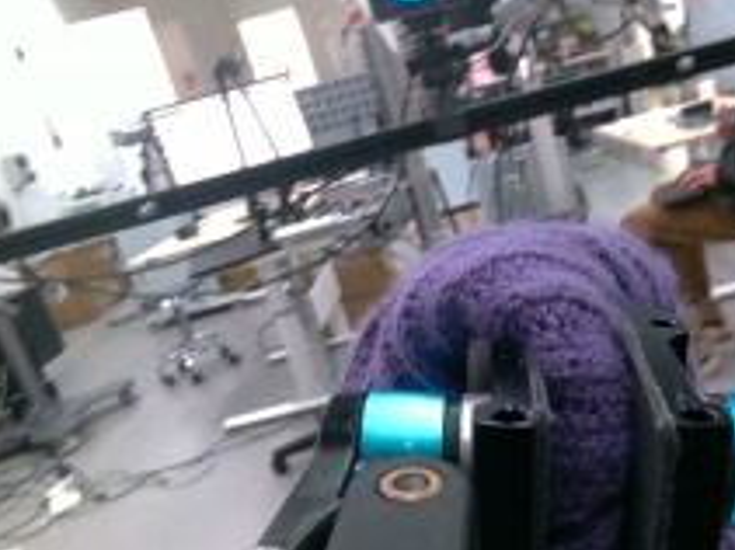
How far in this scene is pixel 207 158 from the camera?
2.661 meters

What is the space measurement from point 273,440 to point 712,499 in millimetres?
2828

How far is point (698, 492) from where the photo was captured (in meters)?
0.075

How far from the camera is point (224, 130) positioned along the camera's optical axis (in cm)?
259.3

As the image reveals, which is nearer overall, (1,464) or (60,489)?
(60,489)

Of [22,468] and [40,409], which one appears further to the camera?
[40,409]

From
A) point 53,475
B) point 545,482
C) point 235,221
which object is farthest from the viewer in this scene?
point 53,475

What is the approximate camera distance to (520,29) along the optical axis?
9.833ft

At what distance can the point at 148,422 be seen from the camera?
3.393 m

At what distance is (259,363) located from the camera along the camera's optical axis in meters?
3.751

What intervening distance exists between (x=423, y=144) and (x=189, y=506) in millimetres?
1802

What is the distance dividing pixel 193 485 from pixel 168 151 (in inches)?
44.69

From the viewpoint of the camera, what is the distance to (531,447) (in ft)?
0.255

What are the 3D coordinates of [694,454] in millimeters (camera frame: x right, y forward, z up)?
(34, 74, -19)

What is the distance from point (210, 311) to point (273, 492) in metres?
2.549

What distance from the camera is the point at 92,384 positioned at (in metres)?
4.082

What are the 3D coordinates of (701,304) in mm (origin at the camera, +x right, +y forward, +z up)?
(1108, 2368, -94)

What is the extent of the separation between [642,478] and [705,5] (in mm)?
4614

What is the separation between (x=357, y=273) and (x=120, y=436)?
4.076ft

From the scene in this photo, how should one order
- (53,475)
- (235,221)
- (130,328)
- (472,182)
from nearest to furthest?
1. (235,221)
2. (53,475)
3. (472,182)
4. (130,328)

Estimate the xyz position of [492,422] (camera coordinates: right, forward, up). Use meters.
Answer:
(0.013, 0.079, -0.016)

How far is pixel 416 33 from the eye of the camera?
1037 mm
